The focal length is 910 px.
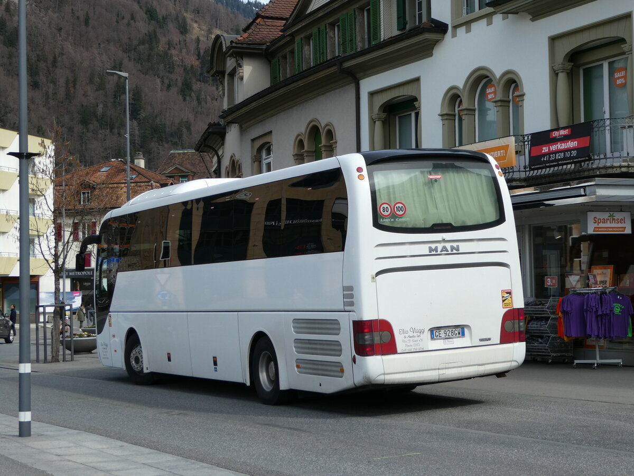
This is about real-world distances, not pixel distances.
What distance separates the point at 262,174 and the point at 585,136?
27.3 feet

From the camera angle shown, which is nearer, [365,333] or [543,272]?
[365,333]

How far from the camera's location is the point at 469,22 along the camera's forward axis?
73.6 ft

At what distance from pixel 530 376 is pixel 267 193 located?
6307 mm

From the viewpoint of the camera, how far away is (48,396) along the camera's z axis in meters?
15.4

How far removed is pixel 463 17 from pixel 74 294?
45.2 metres

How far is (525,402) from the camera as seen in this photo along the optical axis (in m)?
12.1

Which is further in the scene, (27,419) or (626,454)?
(27,419)

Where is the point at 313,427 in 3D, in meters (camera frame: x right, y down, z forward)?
(-0.04, 2.18, 10.53)

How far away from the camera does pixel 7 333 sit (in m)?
42.2

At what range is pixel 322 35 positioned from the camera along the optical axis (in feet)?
97.3

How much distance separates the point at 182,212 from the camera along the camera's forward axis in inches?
597

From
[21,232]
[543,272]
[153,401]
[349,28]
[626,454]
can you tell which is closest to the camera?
[626,454]

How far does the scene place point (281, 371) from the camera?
12.3 metres

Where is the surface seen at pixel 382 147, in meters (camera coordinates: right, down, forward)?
(1.86, -2.58, 26.05)

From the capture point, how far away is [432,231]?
37.2 ft

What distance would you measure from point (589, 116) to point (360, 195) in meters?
10.2

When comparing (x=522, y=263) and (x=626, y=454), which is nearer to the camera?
(x=626, y=454)

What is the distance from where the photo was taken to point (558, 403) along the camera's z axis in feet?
39.4

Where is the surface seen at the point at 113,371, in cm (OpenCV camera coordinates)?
(-483, 315, 2167)

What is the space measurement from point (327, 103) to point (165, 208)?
13498mm

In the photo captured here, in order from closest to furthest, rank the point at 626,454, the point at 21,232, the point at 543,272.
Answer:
the point at 626,454
the point at 21,232
the point at 543,272

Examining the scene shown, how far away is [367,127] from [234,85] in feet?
40.2
